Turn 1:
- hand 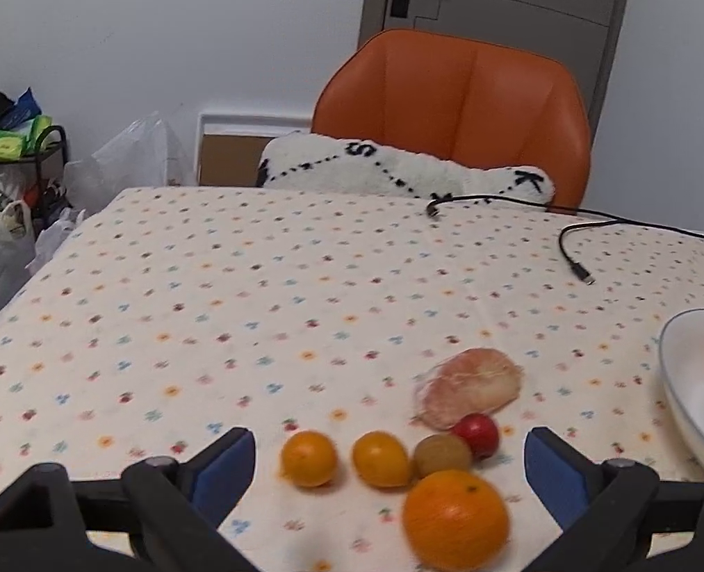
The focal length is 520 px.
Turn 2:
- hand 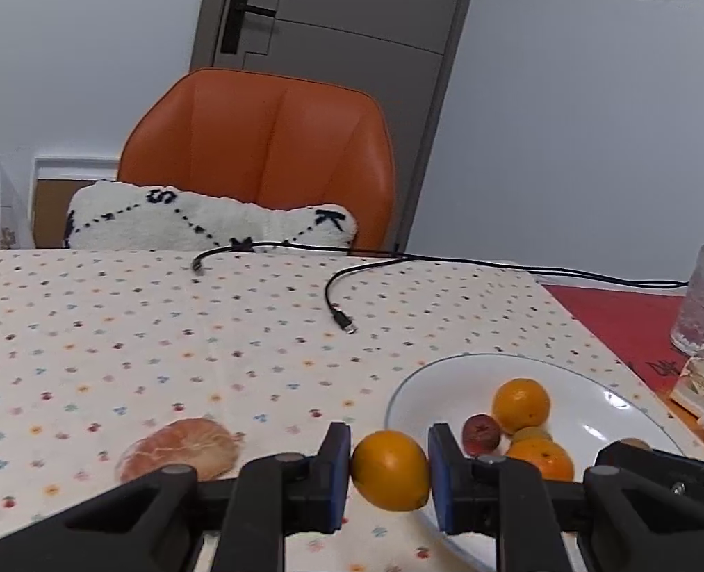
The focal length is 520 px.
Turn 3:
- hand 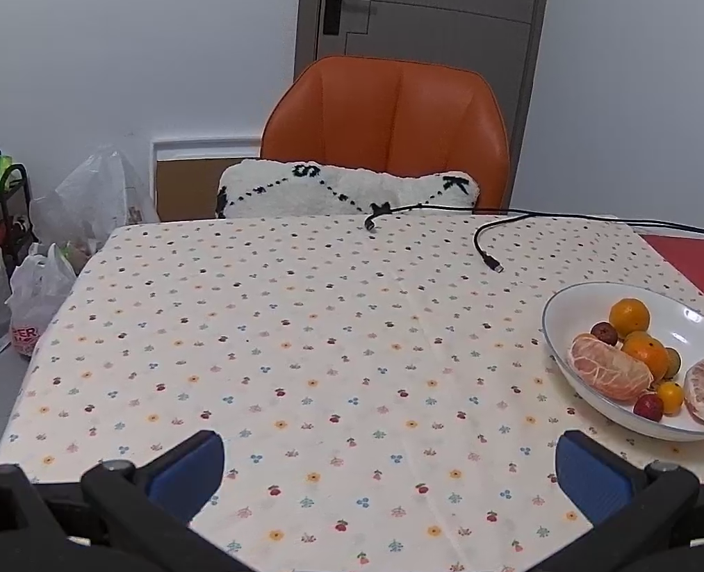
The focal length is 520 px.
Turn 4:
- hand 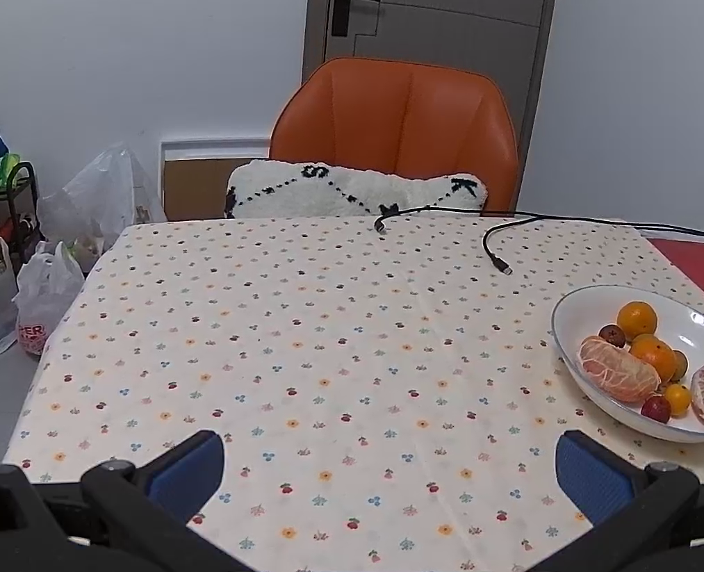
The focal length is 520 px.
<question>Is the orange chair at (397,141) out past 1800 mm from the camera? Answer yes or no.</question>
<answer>no</answer>
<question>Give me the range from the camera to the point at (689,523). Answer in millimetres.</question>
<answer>76</answer>
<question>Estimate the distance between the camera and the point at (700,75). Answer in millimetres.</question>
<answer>1009</answer>
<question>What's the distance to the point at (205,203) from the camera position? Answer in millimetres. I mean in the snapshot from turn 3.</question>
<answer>1713</answer>
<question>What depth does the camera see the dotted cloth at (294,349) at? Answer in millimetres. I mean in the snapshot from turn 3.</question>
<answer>410</answer>
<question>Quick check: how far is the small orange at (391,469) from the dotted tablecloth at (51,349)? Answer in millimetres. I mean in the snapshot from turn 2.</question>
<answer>295</answer>
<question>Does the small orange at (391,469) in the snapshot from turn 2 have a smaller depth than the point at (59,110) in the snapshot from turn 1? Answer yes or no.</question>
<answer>yes</answer>
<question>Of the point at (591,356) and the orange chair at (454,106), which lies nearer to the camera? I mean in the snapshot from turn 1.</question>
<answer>point at (591,356)</answer>
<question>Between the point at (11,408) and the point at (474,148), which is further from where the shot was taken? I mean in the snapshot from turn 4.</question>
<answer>point at (11,408)</answer>
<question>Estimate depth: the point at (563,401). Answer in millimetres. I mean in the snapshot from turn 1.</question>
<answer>282</answer>
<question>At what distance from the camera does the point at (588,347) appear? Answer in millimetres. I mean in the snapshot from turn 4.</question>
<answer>387</answer>
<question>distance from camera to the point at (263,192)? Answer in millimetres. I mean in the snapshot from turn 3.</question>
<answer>914</answer>
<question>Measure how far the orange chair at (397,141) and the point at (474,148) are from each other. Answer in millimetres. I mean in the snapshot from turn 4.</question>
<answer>160</answer>
